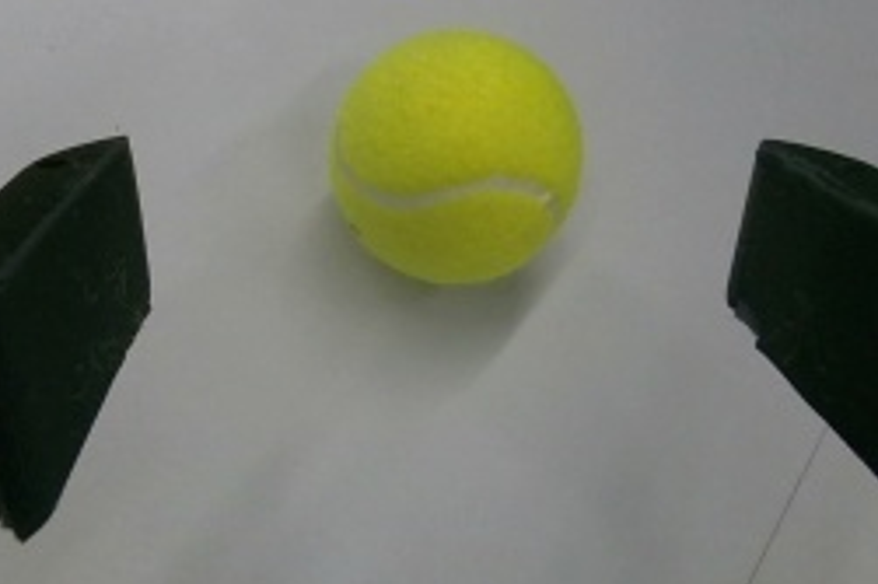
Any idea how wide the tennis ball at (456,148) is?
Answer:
roughly 6.1 cm
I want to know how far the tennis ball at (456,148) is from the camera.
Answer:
roughly 17.2 cm
